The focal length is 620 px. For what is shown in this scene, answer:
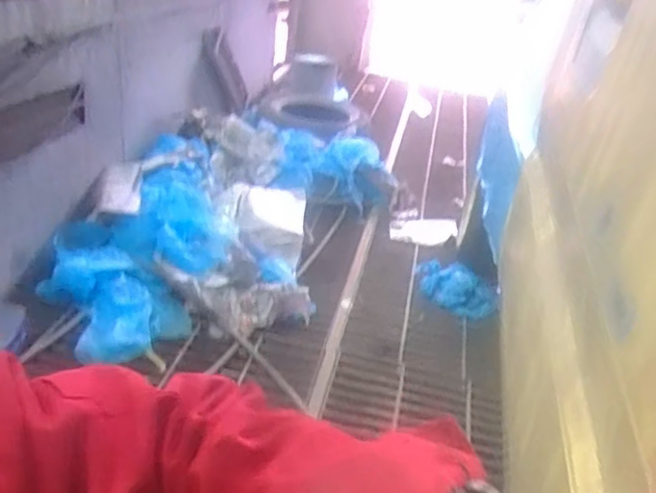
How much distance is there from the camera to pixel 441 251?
7.134 feet

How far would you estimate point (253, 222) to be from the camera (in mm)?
1886

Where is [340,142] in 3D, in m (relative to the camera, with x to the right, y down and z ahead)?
(0.044, -0.382, 2.286)

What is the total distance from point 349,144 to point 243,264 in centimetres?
76.0

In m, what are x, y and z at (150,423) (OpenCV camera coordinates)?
(-0.093, 0.092, 0.324)

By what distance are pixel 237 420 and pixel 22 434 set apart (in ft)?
0.325

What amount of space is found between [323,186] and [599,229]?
1768mm

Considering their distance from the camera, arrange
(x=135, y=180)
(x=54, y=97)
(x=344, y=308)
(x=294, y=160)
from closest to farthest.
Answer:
(x=54, y=97) → (x=344, y=308) → (x=135, y=180) → (x=294, y=160)

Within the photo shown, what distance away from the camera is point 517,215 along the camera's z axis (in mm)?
1044

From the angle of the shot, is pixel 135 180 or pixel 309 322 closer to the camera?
pixel 309 322

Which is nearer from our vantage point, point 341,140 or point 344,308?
point 344,308

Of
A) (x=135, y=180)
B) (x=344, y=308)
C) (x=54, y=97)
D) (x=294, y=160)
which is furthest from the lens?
(x=294, y=160)

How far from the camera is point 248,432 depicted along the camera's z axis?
1.023ft

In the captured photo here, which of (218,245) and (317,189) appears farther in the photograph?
(317,189)

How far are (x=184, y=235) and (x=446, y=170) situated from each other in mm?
1401

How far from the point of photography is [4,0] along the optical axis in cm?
152.7

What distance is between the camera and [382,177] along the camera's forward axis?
2.299 m

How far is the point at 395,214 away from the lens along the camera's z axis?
2216mm

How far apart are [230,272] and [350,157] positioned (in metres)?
0.732

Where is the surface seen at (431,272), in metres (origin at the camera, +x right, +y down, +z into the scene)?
(0.320, 0.082, 1.912)

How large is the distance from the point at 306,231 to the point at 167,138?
1.900ft

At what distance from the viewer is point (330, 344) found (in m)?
1.660

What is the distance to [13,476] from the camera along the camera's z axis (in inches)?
10.63
